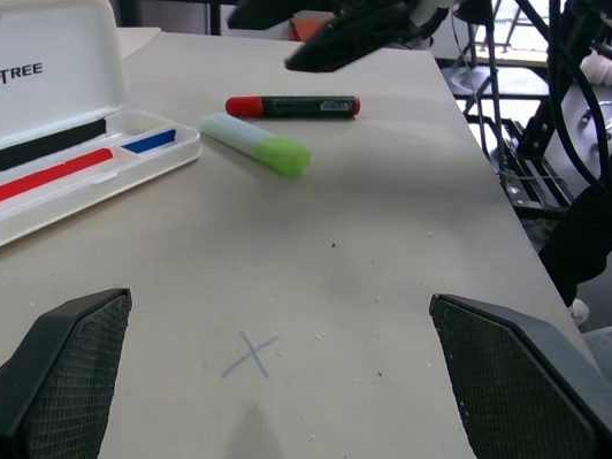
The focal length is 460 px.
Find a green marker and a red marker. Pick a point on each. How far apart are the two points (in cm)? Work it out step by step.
Green marker: at (258, 143), depth ≈ 34.2 cm
Red marker: at (292, 107), depth ≈ 42.8 cm
Difference across the image ≈ 6.9 cm
Depth difference = 42.8 - 34.2 = 8.6 cm
Total distance = sqrt(difference across the image^2 + depth difference^2) = sqrt(6.9^2 + 8.6^2) = 11.0 cm
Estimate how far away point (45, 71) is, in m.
0.32
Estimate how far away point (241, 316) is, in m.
0.21
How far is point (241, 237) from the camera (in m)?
0.26
